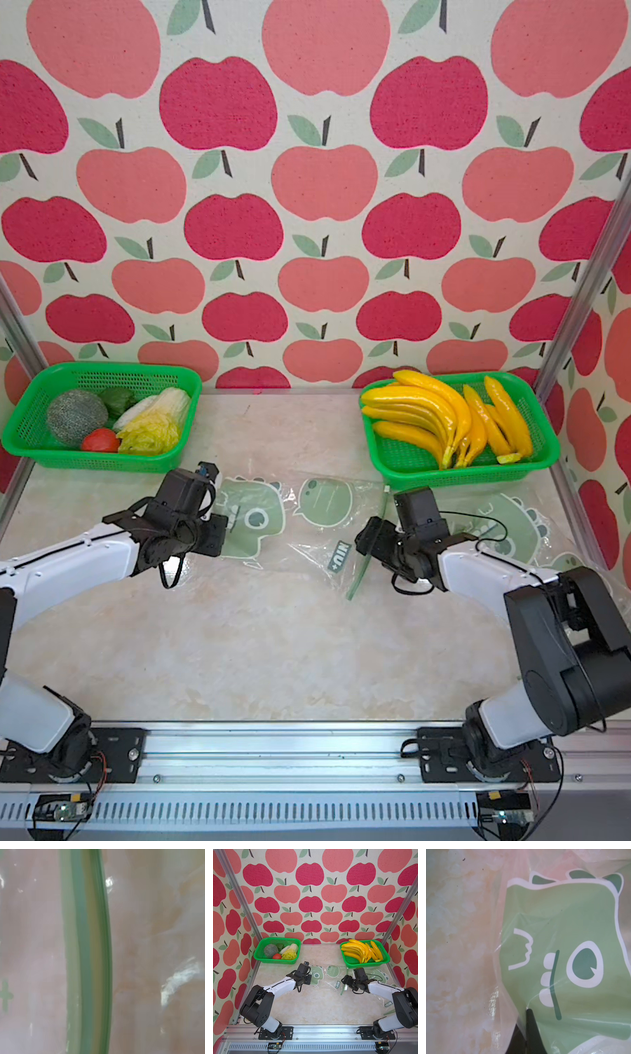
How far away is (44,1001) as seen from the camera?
0.139m

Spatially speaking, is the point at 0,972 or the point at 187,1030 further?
the point at 0,972

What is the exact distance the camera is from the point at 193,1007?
3.87 inches

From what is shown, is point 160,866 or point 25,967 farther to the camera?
point 25,967

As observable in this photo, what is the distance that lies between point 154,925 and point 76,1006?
0.185ft

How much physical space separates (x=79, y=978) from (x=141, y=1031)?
4.0cm

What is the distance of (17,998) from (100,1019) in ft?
0.202

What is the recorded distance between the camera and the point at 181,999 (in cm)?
10.1

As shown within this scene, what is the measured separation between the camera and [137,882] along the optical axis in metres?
0.110

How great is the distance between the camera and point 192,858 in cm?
9.8

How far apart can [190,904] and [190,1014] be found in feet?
0.138

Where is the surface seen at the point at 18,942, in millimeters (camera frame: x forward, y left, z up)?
(148, 52, 5)

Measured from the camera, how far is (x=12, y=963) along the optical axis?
151mm

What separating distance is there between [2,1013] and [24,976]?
0.032 meters

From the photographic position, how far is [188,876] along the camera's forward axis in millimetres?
99

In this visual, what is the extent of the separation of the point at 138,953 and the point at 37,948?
0.202 feet

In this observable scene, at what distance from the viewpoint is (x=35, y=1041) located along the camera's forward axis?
0.142m

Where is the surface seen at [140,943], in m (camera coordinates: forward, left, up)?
(0.110, -0.017, 0.003)

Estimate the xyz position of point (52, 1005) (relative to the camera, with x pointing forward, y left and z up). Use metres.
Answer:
(0.135, 0.029, -0.029)

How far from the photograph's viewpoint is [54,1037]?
5.29 inches

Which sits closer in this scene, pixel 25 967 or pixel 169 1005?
pixel 169 1005
